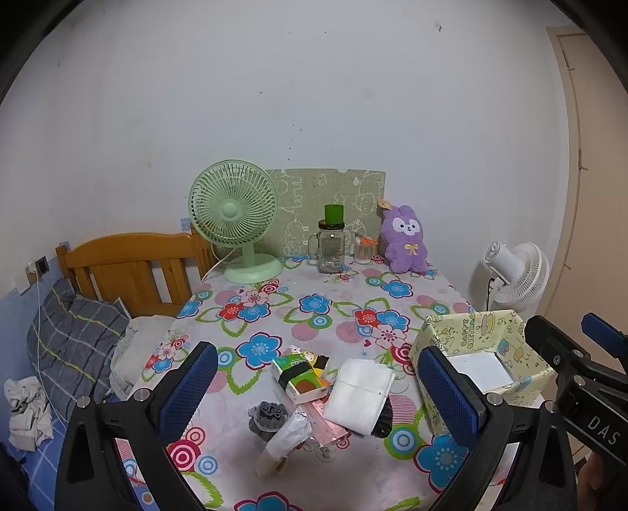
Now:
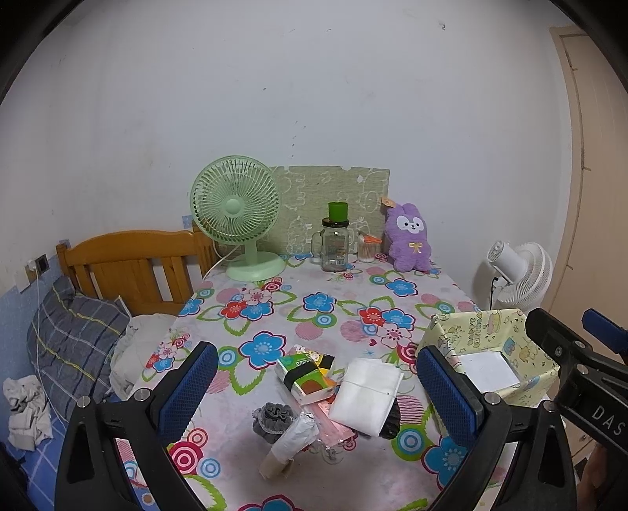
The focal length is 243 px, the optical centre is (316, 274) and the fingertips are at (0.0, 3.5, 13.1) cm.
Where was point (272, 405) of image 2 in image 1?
[266, 404]
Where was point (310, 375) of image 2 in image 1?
[304, 375]
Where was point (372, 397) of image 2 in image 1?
[364, 396]
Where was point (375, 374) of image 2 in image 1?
[367, 375]
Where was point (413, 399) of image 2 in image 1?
[406, 399]
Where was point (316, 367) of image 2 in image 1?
[310, 367]
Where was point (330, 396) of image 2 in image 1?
[324, 395]
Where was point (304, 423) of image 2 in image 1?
[298, 421]
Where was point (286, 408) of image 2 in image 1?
[281, 407]
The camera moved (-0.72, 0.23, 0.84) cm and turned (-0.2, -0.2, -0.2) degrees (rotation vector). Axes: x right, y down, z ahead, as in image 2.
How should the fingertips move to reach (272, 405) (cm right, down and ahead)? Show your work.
In image 1: (266, 404)
Lens distortion: too large to triangulate
Depth ≈ 24.8 cm
Right of the camera ≈ -5.2 cm
Down from the camera ≈ 15.1 cm
From the fingertips = (right, down, depth) − fingertips = (-5.2, 15.1, 24.8) − (0.0, 3.5, 13.1) = (-5.2, 11.6, 11.7) cm
If I closed now, would that point be between the fingertips? no
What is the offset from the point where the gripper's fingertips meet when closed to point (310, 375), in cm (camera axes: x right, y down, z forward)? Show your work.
In image 1: (304, 375)
Lens distortion: small
With the camera's turn undone = (304, 375) rotated by (0.2, 0.2, 0.2) degrees = (305, 374)
Shift in x = 305 − 310 = -5 px, too small to triangulate
Depth ≈ 28.3 cm
Right of the camera ≈ -0.8 cm
Down from the camera ≈ 12.5 cm
From the fingertips = (right, down, depth) − fingertips = (-0.8, 12.5, 28.3) − (0.0, 3.5, 13.1) = (-0.8, 9.0, 15.2) cm
If I closed now, would that point be between the fingertips? no
